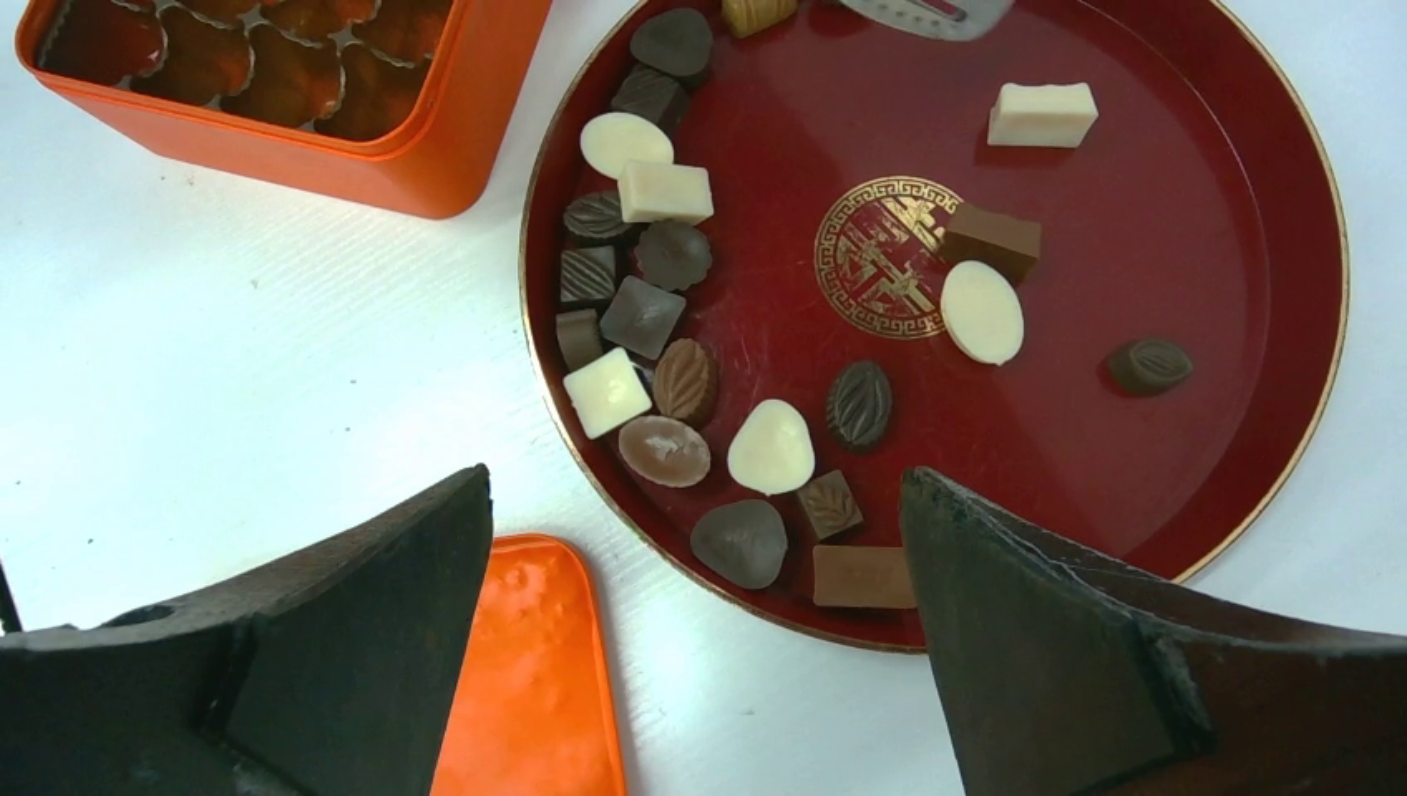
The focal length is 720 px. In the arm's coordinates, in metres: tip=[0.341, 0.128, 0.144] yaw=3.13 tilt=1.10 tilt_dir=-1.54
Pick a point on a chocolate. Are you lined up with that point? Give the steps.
Chocolate: pixel (740, 531)
Going straight down, the gripper lands at: (719, 511)
Gap right in the picture ~ 0.008 m
Gap up in the picture ~ -0.007 m
Picture right, in the arm's axes = (cos(yaw), sin(yaw)) = (cos(3.13), sin(3.13)) = (-1.000, 0.012)
Picture up, in the arm's axes = (-sin(yaw), cos(yaw)) = (-0.012, -1.000)
Move = gap right * picture right + gap up * picture up = 0.008 * (-1.000, 0.012) + (-0.007) * (-0.012, -1.000) = (-0.008, 0.007) m
Target = tip + move = (0.341, 0.128) + (-0.008, 0.007) = (0.333, 0.135) m
Length of the move = sqrt((-0.008)**2 + 0.007**2) = 0.011 m
Lined up (within 0.02 m)? 0.011 < 0.02, so yes
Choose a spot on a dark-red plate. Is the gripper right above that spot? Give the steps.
Dark-red plate: pixel (833, 131)
Going straight down, the gripper lands at: (719, 511)
Gap right in the picture ~ 0.048 m
Gap up in the picture ~ 0.161 m
Picture right, in the arm's axes = (cos(yaw), sin(yaw)) = (cos(3.13), sin(3.13)) = (-1.000, 0.012)
Picture up, in the arm's axes = (-sin(yaw), cos(yaw)) = (-0.012, -1.000)
Move = gap right * picture right + gap up * picture up = 0.048 * (-1.000, 0.012) + 0.161 * (-0.012, -1.000) = (-0.050, -0.160) m
Target = tip + move = (0.341, 0.128) + (-0.050, -0.160) = (0.291, -0.032) m
Length of the move = sqrt((-0.050)**2 + (-0.160)**2) = 0.168 m
Lined up (within 0.02 m)? 0.168 >= 0.02, so no
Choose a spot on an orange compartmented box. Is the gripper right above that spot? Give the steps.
Orange compartmented box: pixel (339, 98)
Going straight down, the gripper lands at: (719, 511)
Gap right in the picture ~ -0.153 m
Gap up in the picture ~ 0.164 m
Picture right, in the arm's axes = (cos(yaw), sin(yaw)) = (cos(3.13), sin(3.13)) = (-1.000, 0.012)
Picture up, in the arm's axes = (-sin(yaw), cos(yaw)) = (-0.012, -1.000)
Move = gap right * picture right + gap up * picture up = -0.153 * (-1.000, 0.012) + 0.164 * (-0.012, -1.000) = (0.151, -0.166) m
Target = tip + move = (0.341, 0.128) + (0.151, -0.166) = (0.492, -0.038) m
Length of the move = sqrt(0.151**2 + (-0.166)**2) = 0.224 m
Lined up (within 0.02 m)? 0.224 >= 0.02, so no
